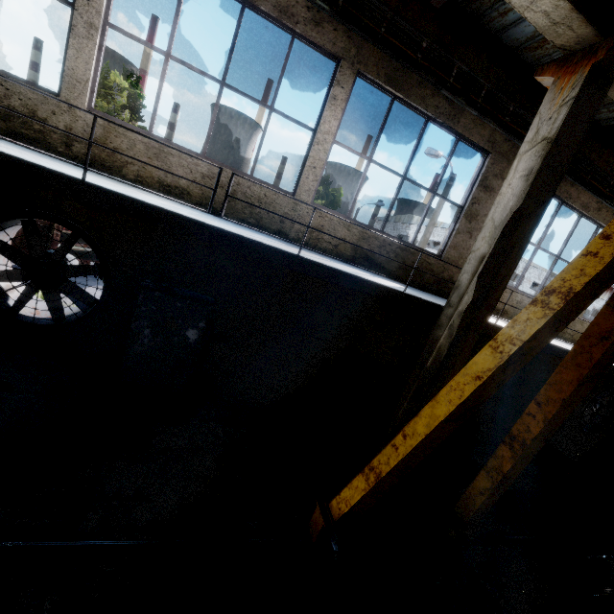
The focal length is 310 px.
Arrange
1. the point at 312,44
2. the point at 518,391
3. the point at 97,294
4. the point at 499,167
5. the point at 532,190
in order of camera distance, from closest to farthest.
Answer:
the point at 532,190
the point at 312,44
the point at 499,167
the point at 518,391
the point at 97,294

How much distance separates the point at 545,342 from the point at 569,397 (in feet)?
4.36

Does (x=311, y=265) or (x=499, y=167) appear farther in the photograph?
(x=499, y=167)

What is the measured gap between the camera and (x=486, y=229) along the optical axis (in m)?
4.61

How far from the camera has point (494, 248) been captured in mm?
4426

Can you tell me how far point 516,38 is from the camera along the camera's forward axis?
20.6ft

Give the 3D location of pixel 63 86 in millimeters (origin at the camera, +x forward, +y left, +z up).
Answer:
(4844, 3837, 3474)

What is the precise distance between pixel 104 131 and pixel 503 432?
13.8m

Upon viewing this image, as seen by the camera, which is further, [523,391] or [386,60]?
[523,391]

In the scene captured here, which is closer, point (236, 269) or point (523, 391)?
point (236, 269)

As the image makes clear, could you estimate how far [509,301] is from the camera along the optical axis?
887 cm

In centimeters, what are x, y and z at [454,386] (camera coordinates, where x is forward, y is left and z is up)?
(381, -183, -98)

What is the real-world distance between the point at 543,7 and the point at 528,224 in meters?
2.51

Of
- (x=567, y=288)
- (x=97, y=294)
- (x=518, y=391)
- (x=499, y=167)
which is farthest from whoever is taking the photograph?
(x=97, y=294)

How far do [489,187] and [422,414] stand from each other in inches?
248

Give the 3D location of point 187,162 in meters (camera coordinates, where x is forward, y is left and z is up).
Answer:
(5.62, 2.19, 2.64)

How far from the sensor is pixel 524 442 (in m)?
4.54

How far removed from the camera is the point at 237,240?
3992 mm

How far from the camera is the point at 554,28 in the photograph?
3859 mm

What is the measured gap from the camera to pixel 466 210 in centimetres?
753

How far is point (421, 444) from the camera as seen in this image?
3922 millimetres

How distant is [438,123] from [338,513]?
778 centimetres

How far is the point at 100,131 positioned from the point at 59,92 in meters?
0.73
